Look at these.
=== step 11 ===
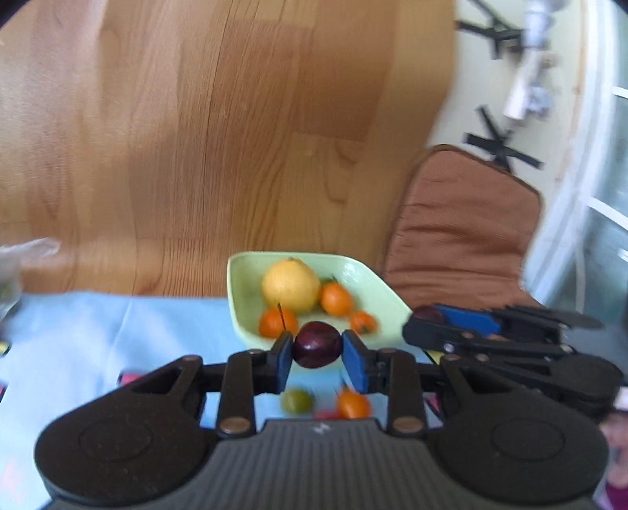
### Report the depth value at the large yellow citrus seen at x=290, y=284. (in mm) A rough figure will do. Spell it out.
two hundred ninety-eight millimetres

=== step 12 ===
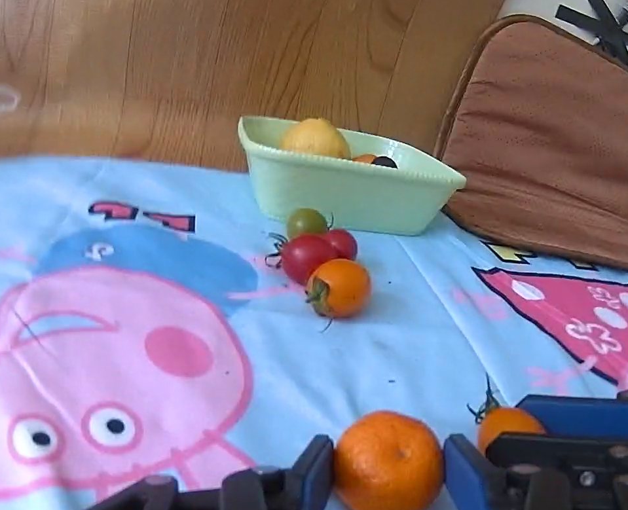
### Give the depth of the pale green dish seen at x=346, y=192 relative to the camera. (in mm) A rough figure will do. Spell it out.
three hundred thirty-five millimetres

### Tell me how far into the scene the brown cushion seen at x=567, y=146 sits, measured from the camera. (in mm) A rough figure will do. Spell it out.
five hundred eleven millimetres

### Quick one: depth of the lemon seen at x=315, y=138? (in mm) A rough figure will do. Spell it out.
four hundred ten millimetres

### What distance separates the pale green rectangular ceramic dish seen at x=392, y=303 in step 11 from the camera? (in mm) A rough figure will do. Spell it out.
three hundred three millimetres

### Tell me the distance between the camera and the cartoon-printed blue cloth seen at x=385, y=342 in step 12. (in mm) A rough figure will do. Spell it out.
two hundred thirty-four millimetres

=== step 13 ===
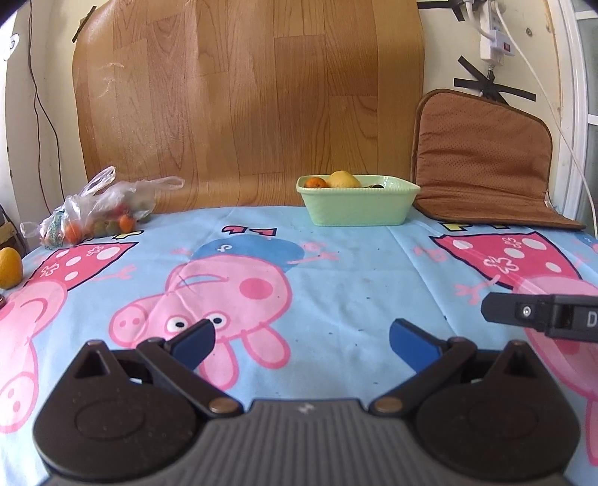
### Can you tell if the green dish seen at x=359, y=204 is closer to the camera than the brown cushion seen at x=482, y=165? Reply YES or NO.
YES

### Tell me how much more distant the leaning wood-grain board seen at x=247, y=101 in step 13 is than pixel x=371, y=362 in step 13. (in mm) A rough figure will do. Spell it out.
two hundred seventy-three millimetres

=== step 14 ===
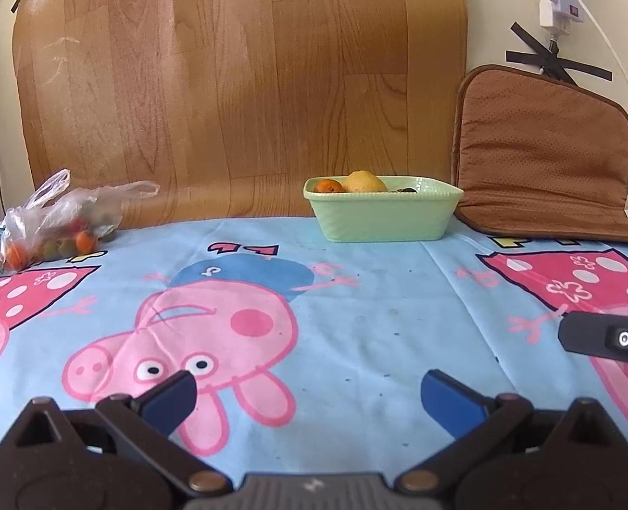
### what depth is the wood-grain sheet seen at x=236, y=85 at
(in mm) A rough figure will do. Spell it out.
four hundred fifty-four millimetres

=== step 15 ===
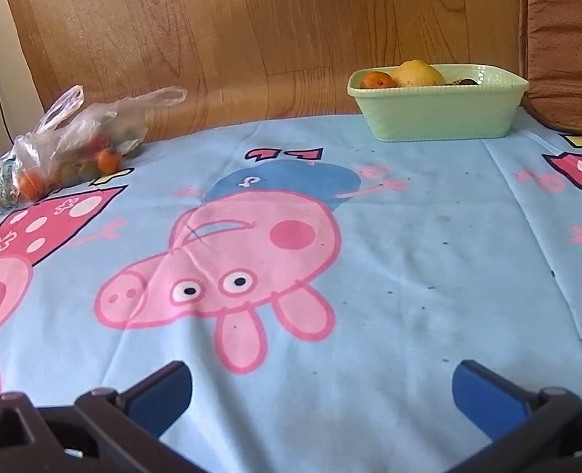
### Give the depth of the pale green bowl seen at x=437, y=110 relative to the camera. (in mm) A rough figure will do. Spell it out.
three hundred thirty-three millimetres

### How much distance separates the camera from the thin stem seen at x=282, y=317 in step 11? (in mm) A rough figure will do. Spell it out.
two hundred sixty-eight millimetres

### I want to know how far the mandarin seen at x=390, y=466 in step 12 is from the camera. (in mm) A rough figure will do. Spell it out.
one hundred twenty-nine millimetres

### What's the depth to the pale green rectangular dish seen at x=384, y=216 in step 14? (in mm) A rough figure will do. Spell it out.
three hundred forty-eight millimetres

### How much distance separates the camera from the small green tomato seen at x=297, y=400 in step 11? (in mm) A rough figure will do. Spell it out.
two hundred one millimetres

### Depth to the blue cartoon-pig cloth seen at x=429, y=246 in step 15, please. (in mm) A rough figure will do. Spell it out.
two hundred twenty-five millimetres

